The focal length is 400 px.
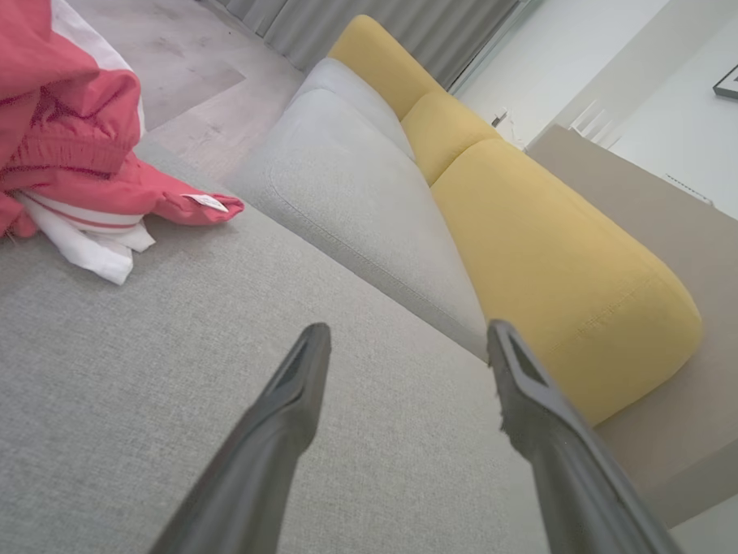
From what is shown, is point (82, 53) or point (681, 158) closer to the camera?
point (82, 53)

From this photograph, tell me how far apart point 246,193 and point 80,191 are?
16.19 inches

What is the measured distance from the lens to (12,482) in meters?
0.16

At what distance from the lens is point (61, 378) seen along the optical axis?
0.20 metres

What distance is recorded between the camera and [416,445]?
0.32 meters

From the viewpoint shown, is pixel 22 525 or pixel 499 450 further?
pixel 499 450

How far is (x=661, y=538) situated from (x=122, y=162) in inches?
12.18

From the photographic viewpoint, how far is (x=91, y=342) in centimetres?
22.1

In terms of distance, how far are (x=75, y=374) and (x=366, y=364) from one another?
0.699 feet

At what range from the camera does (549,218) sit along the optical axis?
969 mm

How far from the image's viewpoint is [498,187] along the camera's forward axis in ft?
4.10

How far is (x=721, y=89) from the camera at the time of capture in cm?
143.7

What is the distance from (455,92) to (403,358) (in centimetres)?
343.1

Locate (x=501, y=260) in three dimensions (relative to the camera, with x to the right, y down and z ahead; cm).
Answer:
(34.5, -4.4, 101.0)

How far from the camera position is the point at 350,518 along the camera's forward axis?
23.8cm

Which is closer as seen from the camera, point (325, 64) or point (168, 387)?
point (168, 387)

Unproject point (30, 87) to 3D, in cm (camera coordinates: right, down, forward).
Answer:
(-15.6, -8.7, 19.3)

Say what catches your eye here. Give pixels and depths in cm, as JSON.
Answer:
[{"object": "garment", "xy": [1, 127], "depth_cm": 19.3}]
